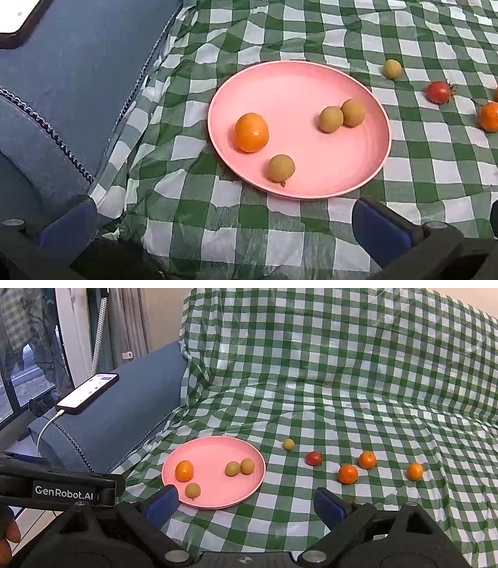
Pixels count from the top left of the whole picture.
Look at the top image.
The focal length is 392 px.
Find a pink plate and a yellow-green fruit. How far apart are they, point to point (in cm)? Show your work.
Pink plate: pixel (290, 85), depth ≈ 48.1 cm
Yellow-green fruit: pixel (393, 69), depth ≈ 50.4 cm
Difference in the image plane ≈ 15.2 cm
Depth difference = 50.4 − 48.1 = 2.3 cm
Straight-line distance = √(difference in the image plane² + depth difference²) = √(15.2² + 2.3²) = 15.4 cm
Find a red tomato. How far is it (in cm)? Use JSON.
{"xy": [438, 91], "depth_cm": 46.4}
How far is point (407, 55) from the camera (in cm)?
54.8
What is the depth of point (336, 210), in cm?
36.3
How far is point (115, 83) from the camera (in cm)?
39.2
